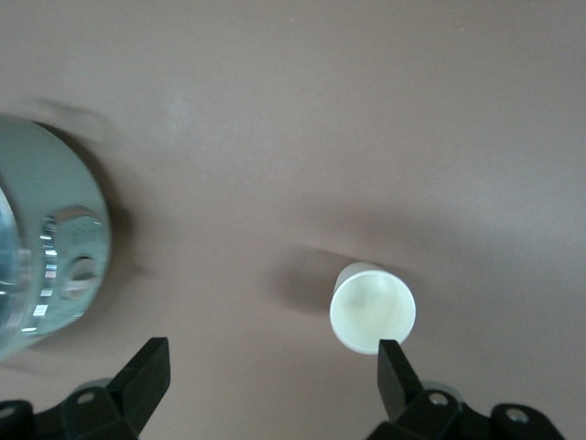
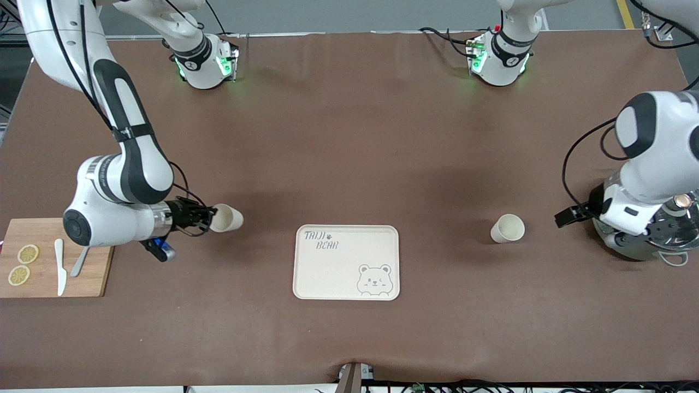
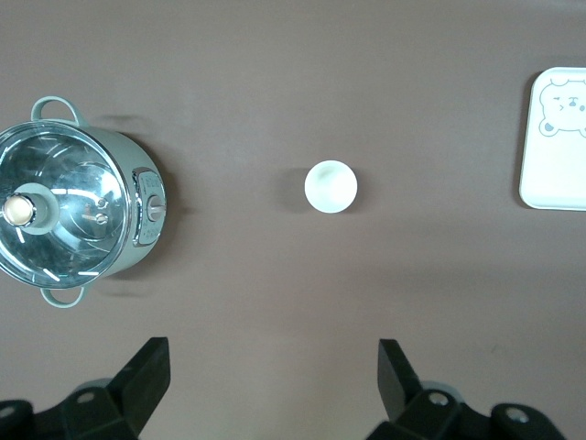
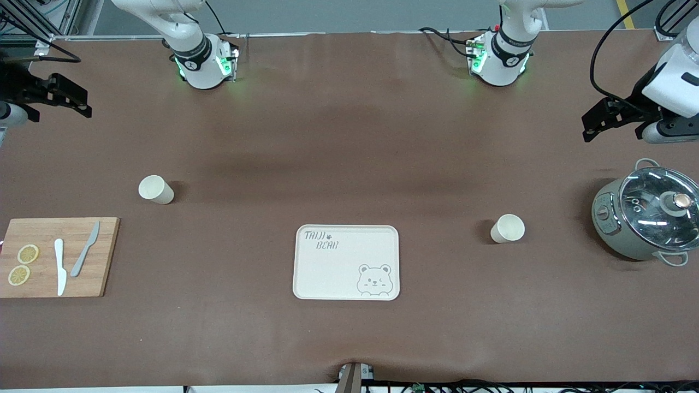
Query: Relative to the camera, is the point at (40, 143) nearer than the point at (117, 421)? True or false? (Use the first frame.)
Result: False.
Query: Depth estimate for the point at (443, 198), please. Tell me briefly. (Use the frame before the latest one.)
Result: The distance from the camera to the point at (443, 198) is 23 in.
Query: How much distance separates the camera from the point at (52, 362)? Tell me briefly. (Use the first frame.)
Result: Looking through the camera, the point at (52, 362) is about 17 in away.
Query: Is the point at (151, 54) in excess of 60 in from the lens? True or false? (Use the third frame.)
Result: False.
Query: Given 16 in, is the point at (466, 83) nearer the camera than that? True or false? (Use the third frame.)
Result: False.
